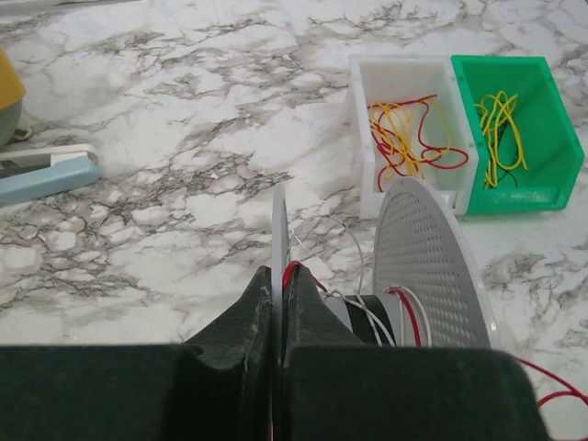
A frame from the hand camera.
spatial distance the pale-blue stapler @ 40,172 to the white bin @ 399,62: 41.0 cm.
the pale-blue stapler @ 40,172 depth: 42.4 cm.
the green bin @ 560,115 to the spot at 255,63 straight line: 37.6 cm.
